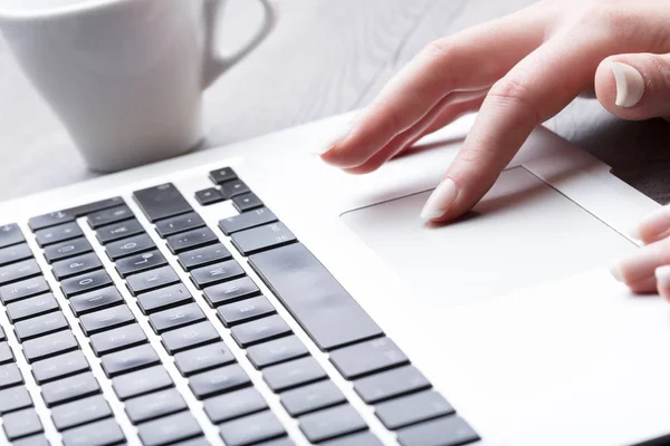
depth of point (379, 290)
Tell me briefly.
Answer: The camera is separated from point (379, 290) by 467 mm.
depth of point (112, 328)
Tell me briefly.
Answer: The camera is separated from point (112, 328) by 462 mm.
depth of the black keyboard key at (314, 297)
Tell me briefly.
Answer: The camera is separated from the black keyboard key at (314, 297) by 464 mm.
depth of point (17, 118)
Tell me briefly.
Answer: The camera is separated from point (17, 118) by 673 mm.
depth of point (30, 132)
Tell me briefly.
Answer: The camera is separated from point (30, 132) by 657 mm.
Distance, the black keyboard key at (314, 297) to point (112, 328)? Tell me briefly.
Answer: The distance of the black keyboard key at (314, 297) from point (112, 328) is about 65 mm.
